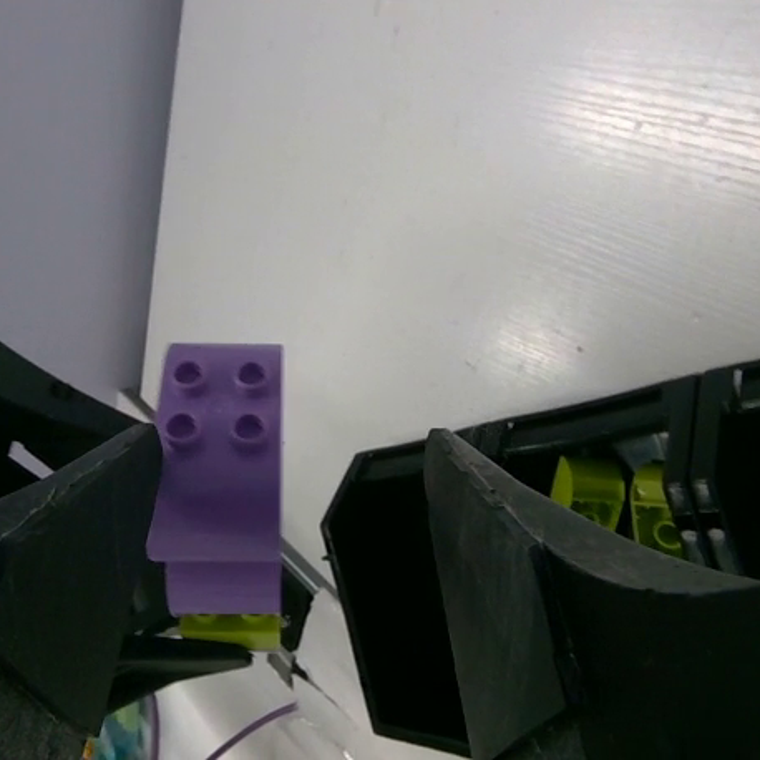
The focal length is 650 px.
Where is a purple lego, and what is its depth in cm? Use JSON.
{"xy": [218, 518], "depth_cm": 15.9}
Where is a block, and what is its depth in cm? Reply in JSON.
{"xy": [656, 531], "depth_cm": 32.0}
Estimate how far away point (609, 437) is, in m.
0.319
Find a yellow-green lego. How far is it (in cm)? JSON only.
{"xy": [258, 631], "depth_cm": 20.6}
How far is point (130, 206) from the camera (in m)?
0.749
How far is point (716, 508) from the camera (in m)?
0.250
